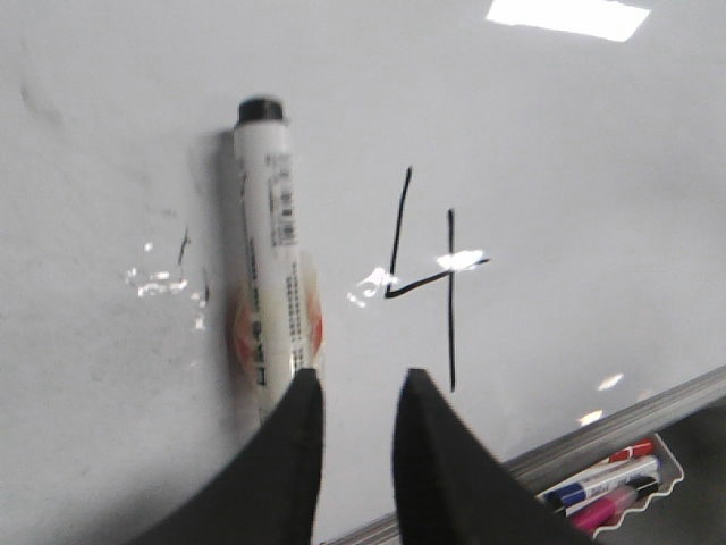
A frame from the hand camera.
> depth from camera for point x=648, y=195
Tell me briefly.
Its depth is about 0.321 m.
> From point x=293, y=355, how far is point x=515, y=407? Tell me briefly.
Around 0.137 m.
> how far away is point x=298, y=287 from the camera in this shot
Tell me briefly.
Roughly 0.168 m.
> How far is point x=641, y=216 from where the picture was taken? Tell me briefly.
I'd say 0.317 m.
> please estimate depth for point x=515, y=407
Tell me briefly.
0.260 m.
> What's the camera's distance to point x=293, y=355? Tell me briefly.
Estimated at 0.166 m.
